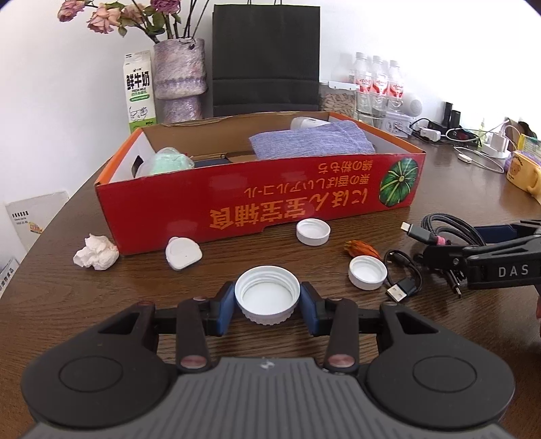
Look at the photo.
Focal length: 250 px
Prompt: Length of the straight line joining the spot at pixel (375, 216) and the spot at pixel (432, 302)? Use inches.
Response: Around 4.7 inches

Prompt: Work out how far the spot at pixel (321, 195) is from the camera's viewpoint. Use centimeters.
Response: Around 22.4 centimeters

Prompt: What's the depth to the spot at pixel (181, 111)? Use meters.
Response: Around 0.535 meters

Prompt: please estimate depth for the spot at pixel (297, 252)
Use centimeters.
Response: Around 20.9 centimeters

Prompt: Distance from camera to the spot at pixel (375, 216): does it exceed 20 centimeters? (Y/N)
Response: Y

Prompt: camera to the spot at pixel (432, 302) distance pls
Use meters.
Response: Around 0.159 meters

